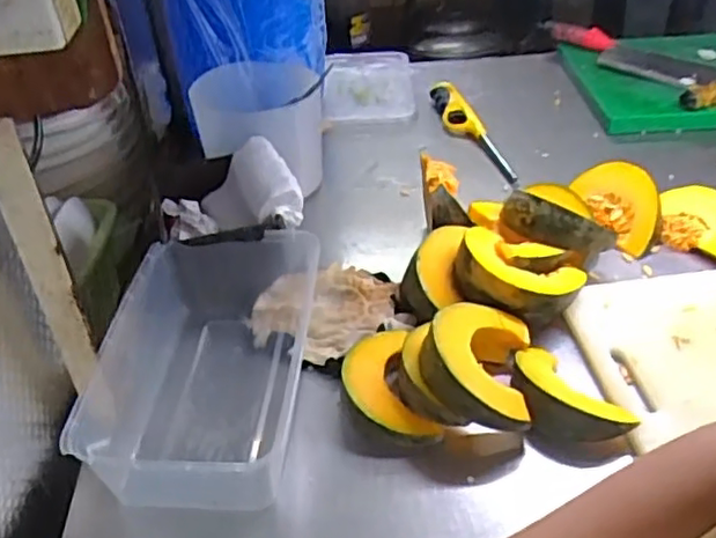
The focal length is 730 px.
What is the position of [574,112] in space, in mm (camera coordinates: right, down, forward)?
(321, -232, 1081)

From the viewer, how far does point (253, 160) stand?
0.772 metres

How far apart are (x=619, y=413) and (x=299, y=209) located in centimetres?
36.1

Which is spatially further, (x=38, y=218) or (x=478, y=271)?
(x=478, y=271)

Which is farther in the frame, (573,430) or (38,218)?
(573,430)

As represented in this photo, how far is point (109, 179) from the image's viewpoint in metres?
1.151

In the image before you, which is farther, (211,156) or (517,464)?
(211,156)

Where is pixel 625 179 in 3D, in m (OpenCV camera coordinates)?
(0.299, -0.100, 0.814)

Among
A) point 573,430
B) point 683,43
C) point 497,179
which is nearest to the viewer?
point 573,430

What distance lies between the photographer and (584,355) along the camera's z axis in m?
0.664

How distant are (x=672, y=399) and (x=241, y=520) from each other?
14.07 inches

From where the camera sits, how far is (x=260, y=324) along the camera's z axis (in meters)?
0.708

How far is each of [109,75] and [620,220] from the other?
57.6 centimetres

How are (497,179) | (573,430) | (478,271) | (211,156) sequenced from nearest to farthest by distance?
(573,430) < (478,271) < (211,156) < (497,179)

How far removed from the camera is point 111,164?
1.139 metres

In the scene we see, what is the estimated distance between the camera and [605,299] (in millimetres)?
695

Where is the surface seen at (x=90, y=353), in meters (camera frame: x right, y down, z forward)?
(-0.209, 0.066, 0.569)

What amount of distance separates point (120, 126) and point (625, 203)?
74.1 centimetres

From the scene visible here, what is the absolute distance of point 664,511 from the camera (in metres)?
0.315

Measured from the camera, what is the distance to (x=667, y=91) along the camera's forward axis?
1086 mm

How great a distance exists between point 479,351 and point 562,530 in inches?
12.56

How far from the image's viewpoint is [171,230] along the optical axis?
2.588 ft

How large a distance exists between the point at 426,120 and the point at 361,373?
1.939 ft
